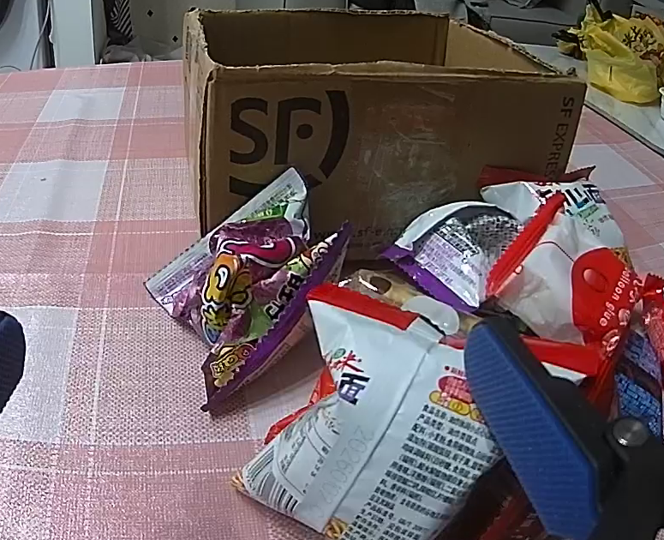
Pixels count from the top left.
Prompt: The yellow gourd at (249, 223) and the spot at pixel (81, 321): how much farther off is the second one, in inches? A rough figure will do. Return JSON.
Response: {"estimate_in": null}

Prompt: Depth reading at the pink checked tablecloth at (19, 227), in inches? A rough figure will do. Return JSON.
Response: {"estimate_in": 12}

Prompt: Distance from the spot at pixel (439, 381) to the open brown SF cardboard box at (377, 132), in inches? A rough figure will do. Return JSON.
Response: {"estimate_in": 6}

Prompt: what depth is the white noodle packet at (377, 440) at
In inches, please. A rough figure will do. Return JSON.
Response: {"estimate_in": 6}

